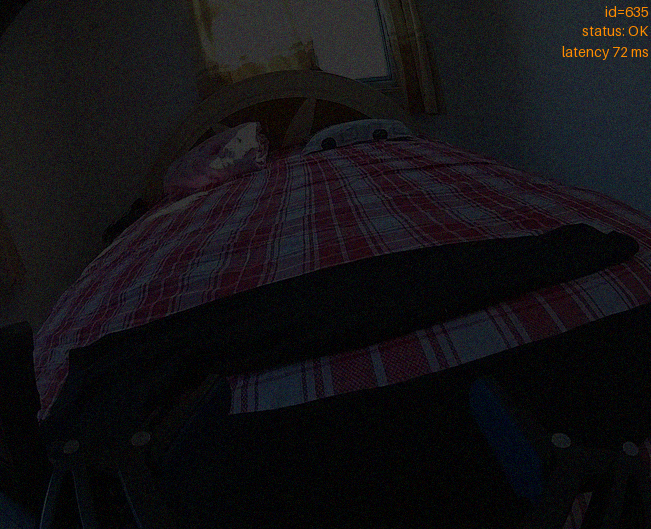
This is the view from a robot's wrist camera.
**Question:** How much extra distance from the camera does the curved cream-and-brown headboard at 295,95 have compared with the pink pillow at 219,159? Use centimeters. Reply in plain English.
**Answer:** Approximately 31.7 cm.

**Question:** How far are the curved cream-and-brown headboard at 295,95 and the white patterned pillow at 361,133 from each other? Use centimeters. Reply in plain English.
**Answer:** Estimated: 54.6 cm.

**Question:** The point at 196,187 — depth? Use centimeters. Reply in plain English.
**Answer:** The camera is 123.4 cm from the point at 196,187.

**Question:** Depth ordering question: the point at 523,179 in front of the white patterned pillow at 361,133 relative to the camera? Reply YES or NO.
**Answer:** YES

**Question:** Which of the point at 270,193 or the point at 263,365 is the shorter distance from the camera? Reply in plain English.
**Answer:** The point at 263,365 is closer to the camera.

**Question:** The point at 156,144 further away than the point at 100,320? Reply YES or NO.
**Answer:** YES

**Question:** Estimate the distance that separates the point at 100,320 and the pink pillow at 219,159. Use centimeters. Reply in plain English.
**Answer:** Estimated: 100.5 cm.

